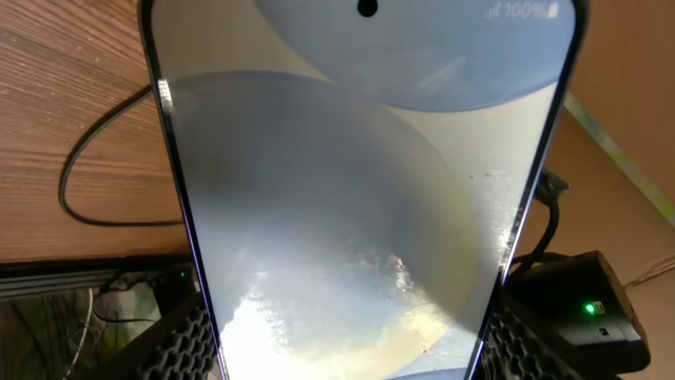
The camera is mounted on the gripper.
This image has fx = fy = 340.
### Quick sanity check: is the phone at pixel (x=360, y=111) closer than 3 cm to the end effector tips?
No

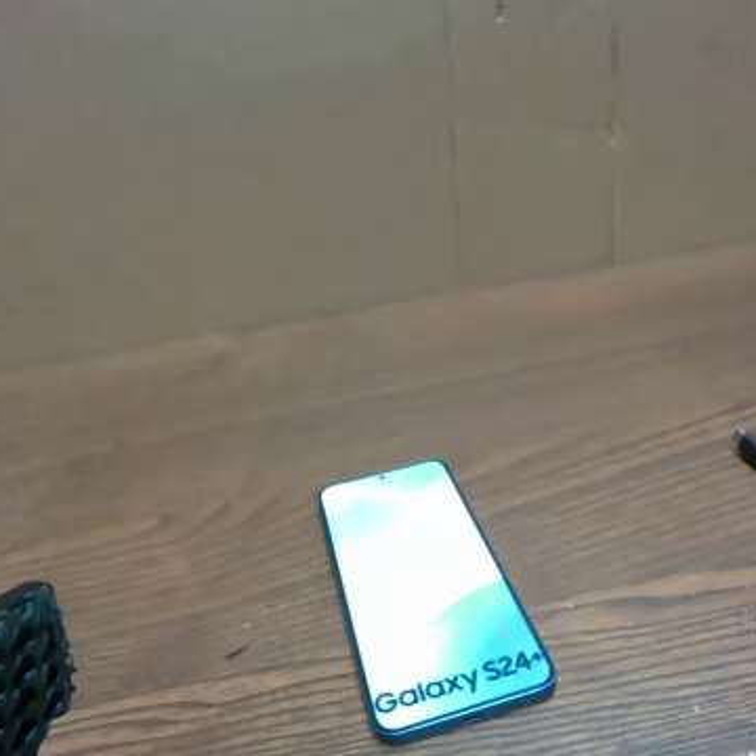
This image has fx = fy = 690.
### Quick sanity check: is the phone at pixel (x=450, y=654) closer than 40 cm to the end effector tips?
Yes

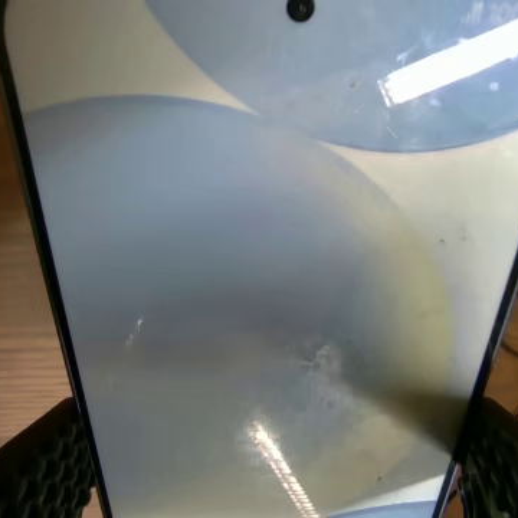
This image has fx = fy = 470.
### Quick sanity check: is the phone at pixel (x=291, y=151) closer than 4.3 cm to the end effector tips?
No

